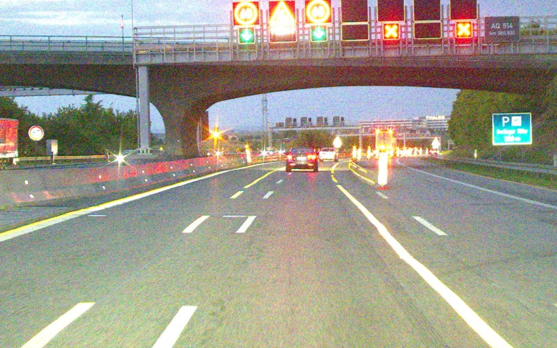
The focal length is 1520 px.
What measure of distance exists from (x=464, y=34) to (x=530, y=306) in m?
61.6

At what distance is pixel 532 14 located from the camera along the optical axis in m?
74.9

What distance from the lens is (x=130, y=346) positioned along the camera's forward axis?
11.5m

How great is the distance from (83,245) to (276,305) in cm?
891

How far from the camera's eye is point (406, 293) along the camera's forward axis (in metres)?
15.5

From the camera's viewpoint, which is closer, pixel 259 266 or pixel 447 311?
pixel 447 311

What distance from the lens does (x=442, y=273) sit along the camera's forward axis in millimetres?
17992

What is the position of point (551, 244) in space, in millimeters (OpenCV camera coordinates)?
(4227, 1087, 23427)

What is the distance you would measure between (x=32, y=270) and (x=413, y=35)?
58.4 metres

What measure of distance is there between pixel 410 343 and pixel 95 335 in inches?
98.6

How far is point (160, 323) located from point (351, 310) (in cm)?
197

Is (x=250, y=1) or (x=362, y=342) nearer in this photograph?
(x=362, y=342)

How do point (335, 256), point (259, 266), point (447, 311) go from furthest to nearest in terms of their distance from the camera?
point (335, 256)
point (259, 266)
point (447, 311)

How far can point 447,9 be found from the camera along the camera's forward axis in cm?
7520

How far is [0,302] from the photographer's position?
1470 cm

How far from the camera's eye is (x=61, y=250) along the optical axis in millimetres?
21740

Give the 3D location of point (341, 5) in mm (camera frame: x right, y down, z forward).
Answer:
(3132, -8328, 75049)

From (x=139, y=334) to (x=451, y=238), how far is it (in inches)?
525

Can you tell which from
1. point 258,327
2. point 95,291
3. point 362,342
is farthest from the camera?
point 95,291

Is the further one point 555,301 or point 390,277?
point 390,277

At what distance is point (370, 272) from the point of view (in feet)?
59.5

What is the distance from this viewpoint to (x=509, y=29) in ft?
246

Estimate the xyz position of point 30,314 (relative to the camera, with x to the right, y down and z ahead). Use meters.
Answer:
(-2.21, 1.24, 13.56)
